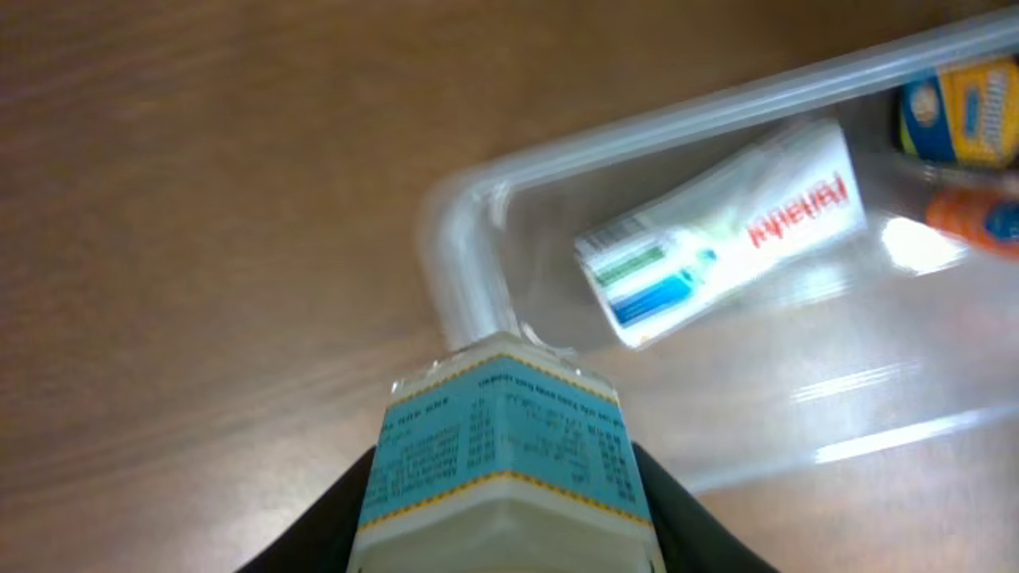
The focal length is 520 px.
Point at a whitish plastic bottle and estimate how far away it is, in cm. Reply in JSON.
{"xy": [503, 494], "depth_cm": 6.3}
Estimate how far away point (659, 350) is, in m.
0.28
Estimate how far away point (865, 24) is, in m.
0.23
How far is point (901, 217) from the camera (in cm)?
26.3
